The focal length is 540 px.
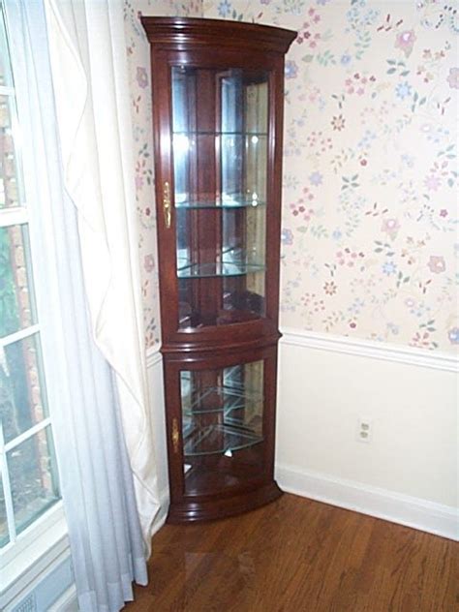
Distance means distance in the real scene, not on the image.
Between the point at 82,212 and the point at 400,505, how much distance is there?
177 cm

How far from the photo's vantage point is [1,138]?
4.69ft

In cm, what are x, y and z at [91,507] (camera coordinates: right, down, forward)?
(-42, 62, 164)

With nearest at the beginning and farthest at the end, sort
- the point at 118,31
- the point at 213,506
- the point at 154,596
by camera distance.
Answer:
the point at 118,31 < the point at 154,596 < the point at 213,506

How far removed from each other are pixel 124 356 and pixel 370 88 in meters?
1.30

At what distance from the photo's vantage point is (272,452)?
241cm

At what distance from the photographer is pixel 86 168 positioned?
4.66 feet

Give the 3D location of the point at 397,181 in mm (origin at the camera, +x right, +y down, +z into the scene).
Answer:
(623, -461, 1987)

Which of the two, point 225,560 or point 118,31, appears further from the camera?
point 225,560

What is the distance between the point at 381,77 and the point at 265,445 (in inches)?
61.6

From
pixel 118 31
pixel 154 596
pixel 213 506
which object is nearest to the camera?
pixel 118 31

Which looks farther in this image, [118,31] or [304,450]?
[304,450]

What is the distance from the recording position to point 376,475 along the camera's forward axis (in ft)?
7.54

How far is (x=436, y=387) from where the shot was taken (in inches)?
82.1

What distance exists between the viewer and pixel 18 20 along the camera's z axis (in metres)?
1.29

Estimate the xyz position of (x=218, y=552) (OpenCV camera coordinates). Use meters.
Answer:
(-0.04, 0.97, 2.11)

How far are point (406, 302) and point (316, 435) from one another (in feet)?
2.41

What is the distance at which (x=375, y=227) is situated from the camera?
2.06m

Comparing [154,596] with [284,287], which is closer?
[154,596]

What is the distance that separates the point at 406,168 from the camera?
6.43ft

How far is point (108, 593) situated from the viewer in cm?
177

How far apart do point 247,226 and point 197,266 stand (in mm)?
266

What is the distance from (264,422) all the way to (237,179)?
3.44 ft
